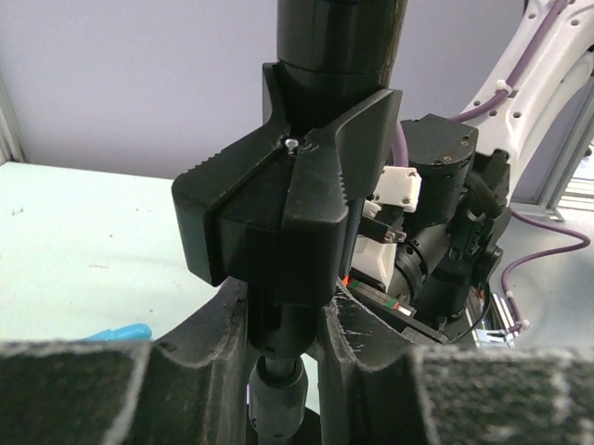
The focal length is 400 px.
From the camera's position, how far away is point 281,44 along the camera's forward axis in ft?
0.373

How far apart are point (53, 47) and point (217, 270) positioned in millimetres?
775

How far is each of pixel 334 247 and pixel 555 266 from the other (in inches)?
24.74

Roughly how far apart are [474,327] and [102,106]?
707 mm

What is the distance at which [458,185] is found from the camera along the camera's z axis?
250mm

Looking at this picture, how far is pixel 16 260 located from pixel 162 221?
0.198 m

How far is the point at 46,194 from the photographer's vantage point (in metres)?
0.662

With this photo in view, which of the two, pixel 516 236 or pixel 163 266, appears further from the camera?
pixel 516 236

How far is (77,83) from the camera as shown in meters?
0.709

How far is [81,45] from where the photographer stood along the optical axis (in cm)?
67.2

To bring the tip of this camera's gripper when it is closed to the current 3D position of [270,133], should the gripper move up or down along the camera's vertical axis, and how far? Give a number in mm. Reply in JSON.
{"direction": "up", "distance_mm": 42}

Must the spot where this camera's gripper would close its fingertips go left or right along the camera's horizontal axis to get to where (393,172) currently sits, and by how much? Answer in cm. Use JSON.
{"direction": "right", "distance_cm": 4.8}

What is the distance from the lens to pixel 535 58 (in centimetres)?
33.6

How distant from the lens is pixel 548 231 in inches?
26.07

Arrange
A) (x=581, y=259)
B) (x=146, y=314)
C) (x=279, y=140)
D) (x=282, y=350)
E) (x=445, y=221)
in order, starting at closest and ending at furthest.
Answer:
(x=279, y=140)
(x=282, y=350)
(x=445, y=221)
(x=146, y=314)
(x=581, y=259)

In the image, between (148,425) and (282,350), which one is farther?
(282,350)

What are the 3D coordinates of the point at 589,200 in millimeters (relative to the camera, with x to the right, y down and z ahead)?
(554, -41, 754)

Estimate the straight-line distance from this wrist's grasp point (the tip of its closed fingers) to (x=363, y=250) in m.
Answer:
0.067

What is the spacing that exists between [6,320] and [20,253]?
4.97 inches

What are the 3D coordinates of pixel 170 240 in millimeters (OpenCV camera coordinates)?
(-184, 26, 579)

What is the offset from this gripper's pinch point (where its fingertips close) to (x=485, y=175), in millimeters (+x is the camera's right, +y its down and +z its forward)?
(153, -56, 168)

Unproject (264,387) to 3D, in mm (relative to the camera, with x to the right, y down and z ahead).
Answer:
(-11, 57, 137)

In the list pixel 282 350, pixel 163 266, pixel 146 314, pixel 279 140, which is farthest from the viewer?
pixel 163 266

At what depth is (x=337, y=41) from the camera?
106mm

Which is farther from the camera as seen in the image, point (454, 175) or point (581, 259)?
point (581, 259)

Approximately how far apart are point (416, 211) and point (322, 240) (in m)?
0.192

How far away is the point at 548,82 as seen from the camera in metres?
0.329
